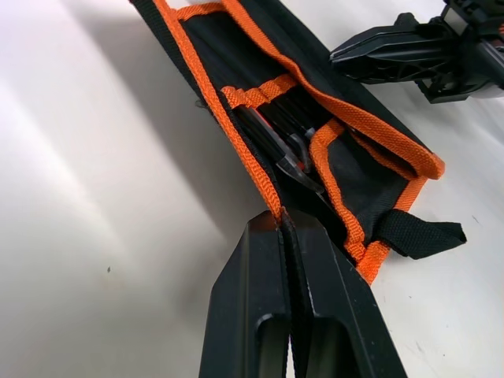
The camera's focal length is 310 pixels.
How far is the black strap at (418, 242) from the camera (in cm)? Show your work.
Real size ≈ 1.7 cm
Edge pixels: (415, 258), (424, 220)
Size in the image = √((424 − 415)² + (258 − 220)²) = 39 px
Distance from the camera = focal length × real size / size in the image = 310 × 1.7 / 39 = 13.5 cm
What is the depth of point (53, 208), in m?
0.108
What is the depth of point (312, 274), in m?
0.064
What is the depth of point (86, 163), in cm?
11.9
